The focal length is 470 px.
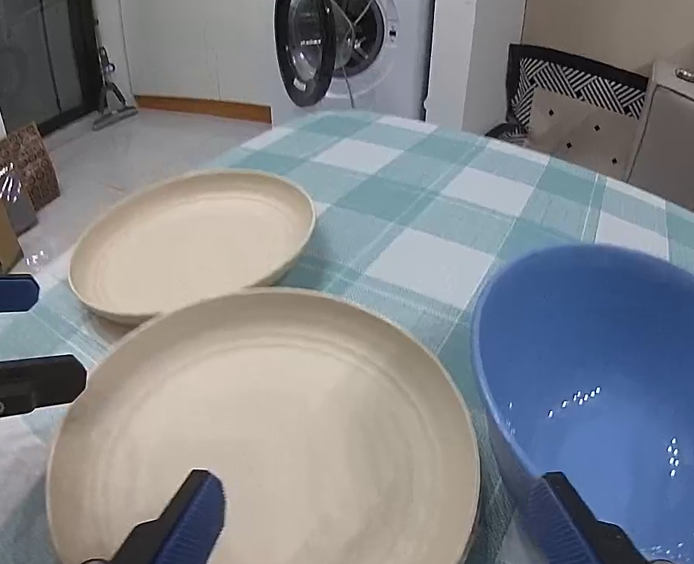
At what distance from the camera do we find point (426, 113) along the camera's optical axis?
1413 mm

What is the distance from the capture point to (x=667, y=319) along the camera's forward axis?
199 mm

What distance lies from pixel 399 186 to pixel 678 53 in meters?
1.54

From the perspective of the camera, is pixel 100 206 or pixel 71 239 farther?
pixel 100 206

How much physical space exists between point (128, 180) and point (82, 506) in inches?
65.16

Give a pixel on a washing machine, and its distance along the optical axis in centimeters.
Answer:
(357, 18), 129.3 centimeters

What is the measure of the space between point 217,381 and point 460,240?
0.22m

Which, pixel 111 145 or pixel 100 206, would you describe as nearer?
pixel 100 206

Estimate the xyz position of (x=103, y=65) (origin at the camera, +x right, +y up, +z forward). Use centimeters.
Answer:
(-131.2, 121.8, 205.7)

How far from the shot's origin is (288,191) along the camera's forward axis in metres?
0.38

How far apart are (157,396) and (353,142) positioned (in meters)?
0.39

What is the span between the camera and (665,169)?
0.84 metres

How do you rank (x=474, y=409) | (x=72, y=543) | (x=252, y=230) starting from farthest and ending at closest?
(x=252, y=230)
(x=474, y=409)
(x=72, y=543)

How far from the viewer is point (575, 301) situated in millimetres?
208

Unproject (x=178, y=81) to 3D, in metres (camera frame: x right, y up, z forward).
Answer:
(-0.855, 1.041, 2.087)

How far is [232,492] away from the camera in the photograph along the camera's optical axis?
7.51 inches

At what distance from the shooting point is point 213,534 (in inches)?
3.76

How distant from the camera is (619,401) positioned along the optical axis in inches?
8.10
